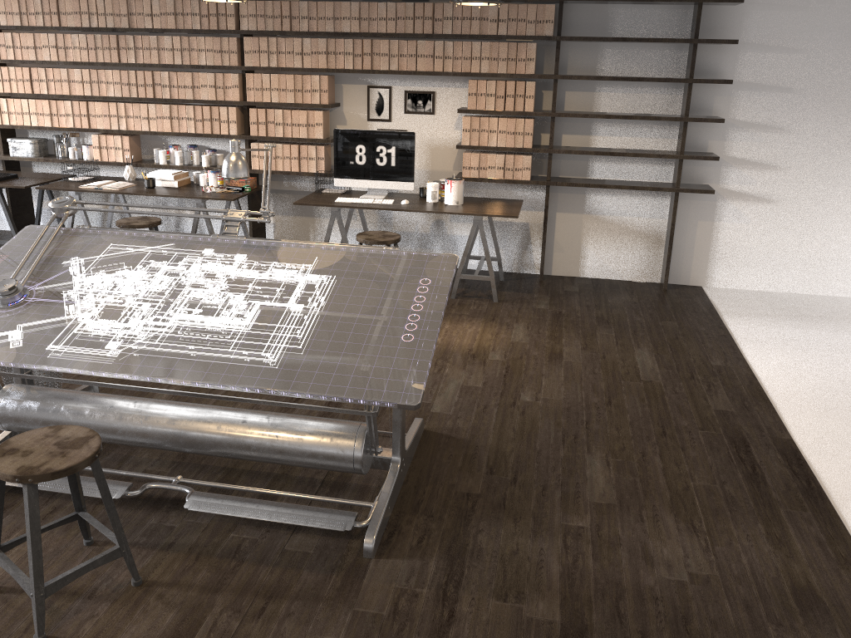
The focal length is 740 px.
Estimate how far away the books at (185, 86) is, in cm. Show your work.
Endpoints: (184, 72), (185, 99)
Physical size: about 22.2 cm
Size in pixels = sqrt((185 - 184)^2 + (99 - 72)^2) = 27 px
Distance = focal length * physical size / size in pixels = 740 * 22.2 / 27 = 608.4 cm
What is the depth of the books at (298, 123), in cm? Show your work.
Endpoints: (299, 110), (299, 137)
Physical size: about 22.6 cm
Size in pixels = 137 - 110 = 27 px
Distance = focal length * physical size / size in pixels = 740 * 22.6 / 27 = 619.4 cm
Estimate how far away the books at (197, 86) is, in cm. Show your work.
Endpoints: (196, 72), (196, 99)
Physical size: about 22.7 cm
Size in pixels = 99 - 72 = 27 px
Distance = focal length * physical size / size in pixels = 740 * 22.7 / 27 = 622.1 cm
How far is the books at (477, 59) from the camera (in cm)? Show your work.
Endpoints: (476, 41), (475, 73)
Physical size: about 24.1 cm
Size in pixels = sqrt((476 - 475)^2 + (73 - 41)^2) = 32 px
Distance = focal length * physical size / size in pixels = 740 * 24.1 / 32 = 557.3 cm
